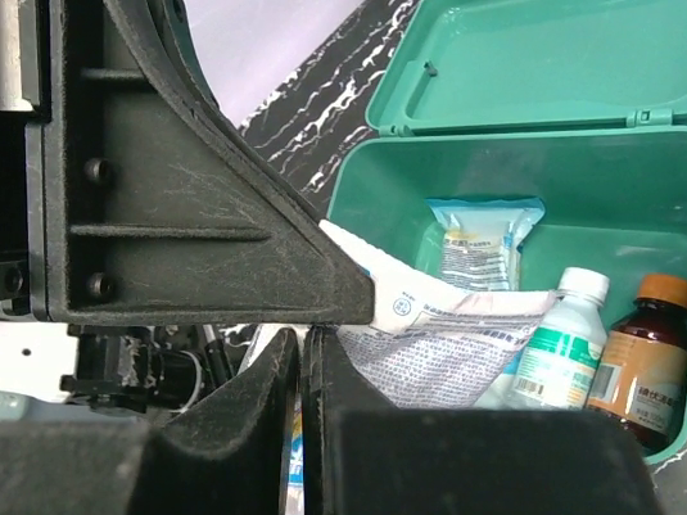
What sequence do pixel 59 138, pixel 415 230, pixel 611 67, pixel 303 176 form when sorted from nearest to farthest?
1. pixel 59 138
2. pixel 611 67
3. pixel 415 230
4. pixel 303 176

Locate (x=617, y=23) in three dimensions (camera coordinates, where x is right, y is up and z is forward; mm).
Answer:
(174, 149, 330)

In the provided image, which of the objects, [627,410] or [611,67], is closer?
[627,410]

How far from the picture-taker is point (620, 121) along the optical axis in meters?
0.26

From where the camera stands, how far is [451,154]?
1.067 ft

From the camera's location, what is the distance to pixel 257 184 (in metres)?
0.13

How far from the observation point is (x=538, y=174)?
318 mm

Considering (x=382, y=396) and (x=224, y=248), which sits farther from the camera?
(x=224, y=248)

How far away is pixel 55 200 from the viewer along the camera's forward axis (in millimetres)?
119

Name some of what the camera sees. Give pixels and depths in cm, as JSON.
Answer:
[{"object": "brown bottle", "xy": [640, 353], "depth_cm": 28.5}, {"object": "small packet", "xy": [477, 242], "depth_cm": 38.7}, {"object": "white bottle", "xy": [556, 333], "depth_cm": 31.2}]

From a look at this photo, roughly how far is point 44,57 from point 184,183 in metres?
0.04

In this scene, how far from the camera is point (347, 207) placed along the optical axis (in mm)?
353

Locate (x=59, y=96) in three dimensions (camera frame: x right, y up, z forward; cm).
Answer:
(-6.6, 3.7, 11.7)

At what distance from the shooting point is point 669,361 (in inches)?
10.98

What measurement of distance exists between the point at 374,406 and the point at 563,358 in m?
0.26

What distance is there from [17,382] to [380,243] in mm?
307

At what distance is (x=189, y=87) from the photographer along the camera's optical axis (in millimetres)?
134

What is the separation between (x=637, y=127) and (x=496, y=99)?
0.359 ft
